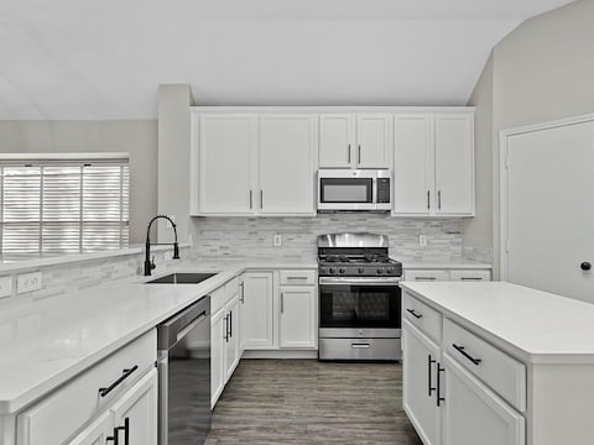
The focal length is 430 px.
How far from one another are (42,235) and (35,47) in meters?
2.35

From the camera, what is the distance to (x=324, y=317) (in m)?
4.17

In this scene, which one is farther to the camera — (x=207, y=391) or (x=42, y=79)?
(x=42, y=79)

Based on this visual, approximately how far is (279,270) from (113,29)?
2717 mm

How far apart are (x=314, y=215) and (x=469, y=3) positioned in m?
2.46

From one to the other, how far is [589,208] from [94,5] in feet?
14.6

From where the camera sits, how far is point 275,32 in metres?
4.08

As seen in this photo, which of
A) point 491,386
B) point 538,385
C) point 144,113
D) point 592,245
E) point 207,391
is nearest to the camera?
point 538,385

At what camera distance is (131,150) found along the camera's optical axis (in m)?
5.18

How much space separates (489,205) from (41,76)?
475 cm

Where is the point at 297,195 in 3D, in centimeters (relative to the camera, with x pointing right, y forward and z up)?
(1, 463, 28)

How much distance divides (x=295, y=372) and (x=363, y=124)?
2600 millimetres

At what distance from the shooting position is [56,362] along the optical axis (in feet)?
3.44

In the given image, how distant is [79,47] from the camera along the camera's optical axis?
4248 mm

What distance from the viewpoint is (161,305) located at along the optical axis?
1.84 meters

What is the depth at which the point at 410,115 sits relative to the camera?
15.1 feet

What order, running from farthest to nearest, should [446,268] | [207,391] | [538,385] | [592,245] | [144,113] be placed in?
1. [144,113]
2. [446,268]
3. [592,245]
4. [207,391]
5. [538,385]

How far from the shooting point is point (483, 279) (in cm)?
421

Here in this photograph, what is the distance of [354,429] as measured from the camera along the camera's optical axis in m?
2.69

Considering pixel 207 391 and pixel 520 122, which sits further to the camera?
pixel 520 122

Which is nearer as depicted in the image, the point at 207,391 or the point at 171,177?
the point at 207,391

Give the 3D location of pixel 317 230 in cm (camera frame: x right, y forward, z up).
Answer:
(23, 494, -9)

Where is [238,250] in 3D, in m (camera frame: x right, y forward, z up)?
(-0.66, 4.94, -0.32)
